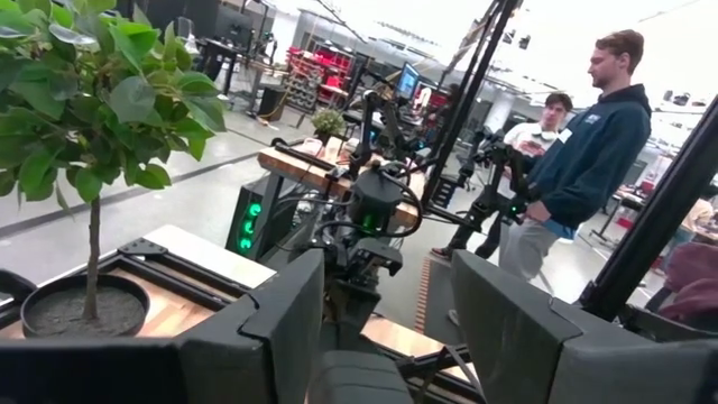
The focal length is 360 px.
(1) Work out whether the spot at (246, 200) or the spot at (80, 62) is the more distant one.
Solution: the spot at (246, 200)
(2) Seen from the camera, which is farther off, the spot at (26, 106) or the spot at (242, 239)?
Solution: the spot at (242, 239)
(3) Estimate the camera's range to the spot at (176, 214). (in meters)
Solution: 2.61 metres
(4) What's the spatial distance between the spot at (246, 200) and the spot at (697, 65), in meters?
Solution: 4.92 metres
